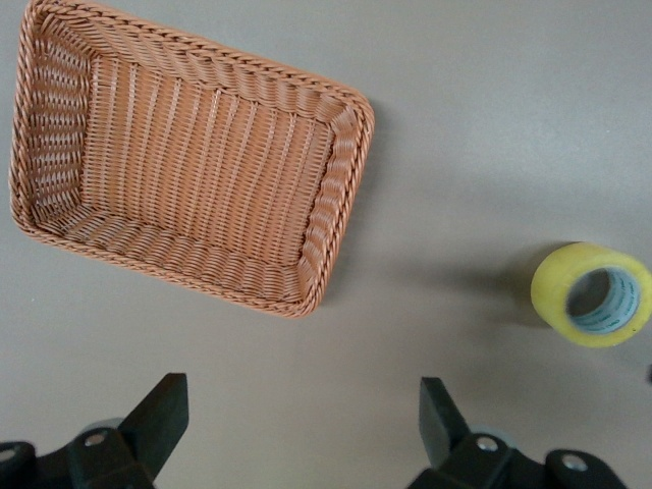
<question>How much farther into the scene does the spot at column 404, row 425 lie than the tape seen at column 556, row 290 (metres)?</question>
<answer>0.099</answer>
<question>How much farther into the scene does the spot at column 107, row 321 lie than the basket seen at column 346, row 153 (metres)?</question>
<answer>0.106</answer>
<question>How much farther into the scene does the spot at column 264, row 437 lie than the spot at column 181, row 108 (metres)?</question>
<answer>0.112</answer>
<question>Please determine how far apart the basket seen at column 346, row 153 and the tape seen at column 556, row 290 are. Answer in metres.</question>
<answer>0.277</answer>
